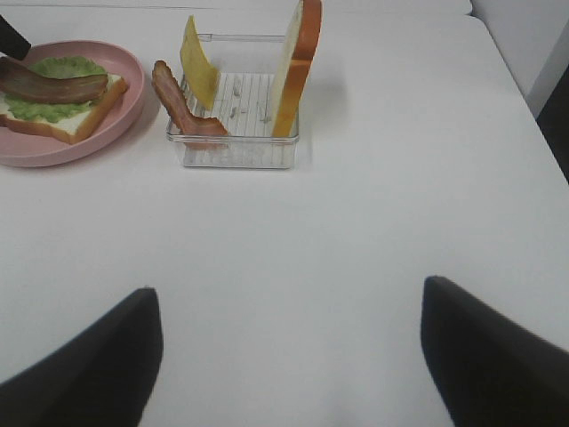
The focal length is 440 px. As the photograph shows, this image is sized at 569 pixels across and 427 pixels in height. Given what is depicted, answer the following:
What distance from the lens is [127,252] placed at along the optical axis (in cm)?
40.8

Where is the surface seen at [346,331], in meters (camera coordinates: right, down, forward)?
(0.050, 0.108, 0.359)

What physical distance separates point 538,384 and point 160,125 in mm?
496

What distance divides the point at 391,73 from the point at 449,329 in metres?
0.53

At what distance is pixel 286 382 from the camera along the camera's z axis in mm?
333

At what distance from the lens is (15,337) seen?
1.169 feet

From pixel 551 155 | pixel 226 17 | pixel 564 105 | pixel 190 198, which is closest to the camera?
pixel 190 198

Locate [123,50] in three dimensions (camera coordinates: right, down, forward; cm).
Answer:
(-19.9, -18.2, 55.5)

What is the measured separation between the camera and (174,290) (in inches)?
15.08

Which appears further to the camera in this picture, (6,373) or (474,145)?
(474,145)

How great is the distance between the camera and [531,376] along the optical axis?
0.07 m

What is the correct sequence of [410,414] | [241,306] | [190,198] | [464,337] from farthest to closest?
1. [190,198]
2. [241,306]
3. [410,414]
4. [464,337]

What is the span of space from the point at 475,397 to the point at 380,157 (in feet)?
1.34

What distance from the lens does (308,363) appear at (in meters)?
0.34

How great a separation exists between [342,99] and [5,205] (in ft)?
1.26

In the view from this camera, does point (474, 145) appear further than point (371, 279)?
Yes

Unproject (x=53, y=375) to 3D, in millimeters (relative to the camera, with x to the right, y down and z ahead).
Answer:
(-39, 30, 77)

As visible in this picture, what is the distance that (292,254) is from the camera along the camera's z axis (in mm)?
406

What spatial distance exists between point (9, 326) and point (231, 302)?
179 mm

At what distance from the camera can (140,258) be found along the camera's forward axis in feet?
1.32

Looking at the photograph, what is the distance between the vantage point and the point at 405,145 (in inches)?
19.61

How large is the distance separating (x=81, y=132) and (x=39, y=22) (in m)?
0.29

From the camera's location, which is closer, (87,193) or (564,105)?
(87,193)
